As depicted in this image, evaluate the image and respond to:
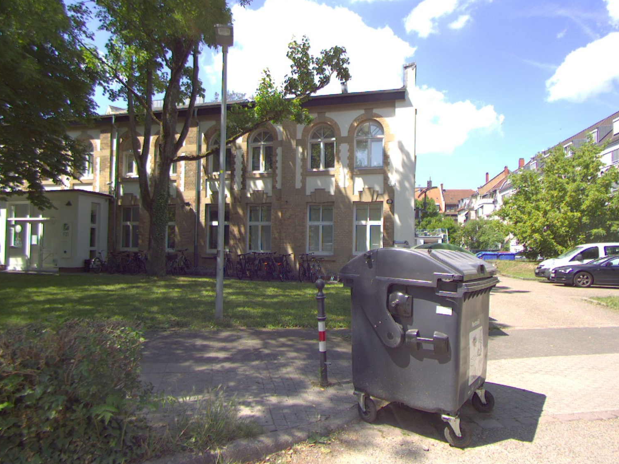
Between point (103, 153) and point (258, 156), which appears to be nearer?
point (258, 156)

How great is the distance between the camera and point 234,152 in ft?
62.4

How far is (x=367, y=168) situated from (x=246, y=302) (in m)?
10.9

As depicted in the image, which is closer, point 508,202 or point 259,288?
point 259,288

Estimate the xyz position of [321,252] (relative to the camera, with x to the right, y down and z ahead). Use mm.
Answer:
(508, 874, 17849)

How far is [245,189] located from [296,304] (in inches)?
446

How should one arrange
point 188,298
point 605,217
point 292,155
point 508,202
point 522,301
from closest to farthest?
point 188,298 → point 522,301 → point 292,155 → point 605,217 → point 508,202

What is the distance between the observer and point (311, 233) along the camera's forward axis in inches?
741

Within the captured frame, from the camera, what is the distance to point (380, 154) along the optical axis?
1779 centimetres

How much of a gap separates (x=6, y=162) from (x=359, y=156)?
13.2 m

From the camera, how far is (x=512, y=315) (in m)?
8.29

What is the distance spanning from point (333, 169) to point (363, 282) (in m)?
15.0

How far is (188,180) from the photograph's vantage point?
1945cm

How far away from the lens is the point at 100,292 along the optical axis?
9327mm

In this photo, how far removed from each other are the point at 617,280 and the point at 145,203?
18.4m

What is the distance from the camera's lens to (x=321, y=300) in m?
8.77

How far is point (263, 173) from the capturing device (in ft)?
61.2

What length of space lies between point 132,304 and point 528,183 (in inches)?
1148

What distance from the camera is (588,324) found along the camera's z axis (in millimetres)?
7531

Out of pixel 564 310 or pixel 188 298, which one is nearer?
pixel 188 298

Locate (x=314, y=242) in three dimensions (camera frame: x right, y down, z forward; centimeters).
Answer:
(19, 46, 1878)

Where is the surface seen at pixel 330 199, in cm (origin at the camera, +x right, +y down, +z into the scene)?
(93, -141, 1802)

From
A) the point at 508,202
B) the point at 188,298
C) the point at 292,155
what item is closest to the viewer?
the point at 188,298
